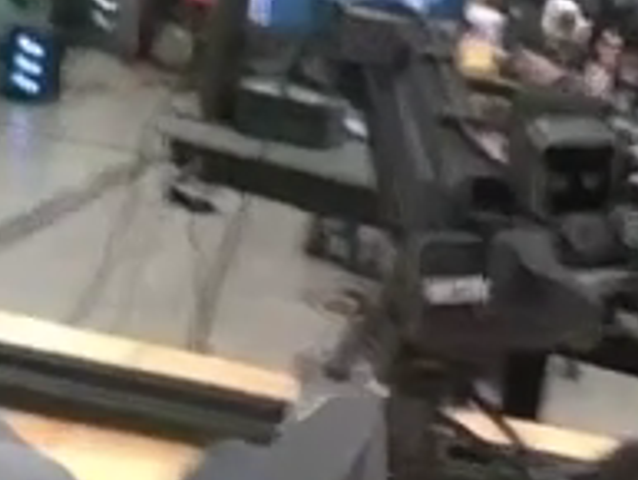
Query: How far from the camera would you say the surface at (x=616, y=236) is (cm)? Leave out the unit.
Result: 55.9
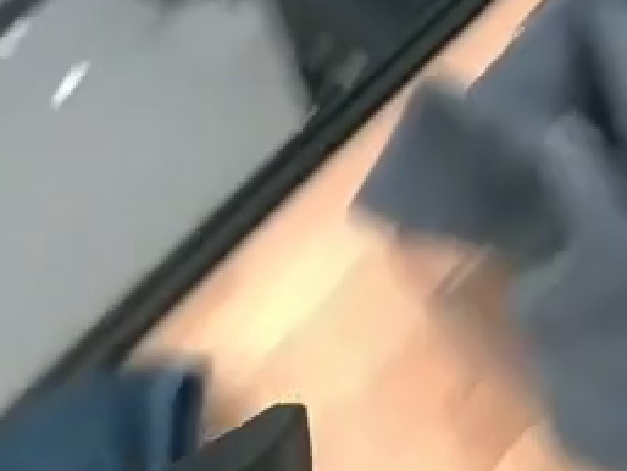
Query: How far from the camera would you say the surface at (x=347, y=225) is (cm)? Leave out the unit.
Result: 50.6
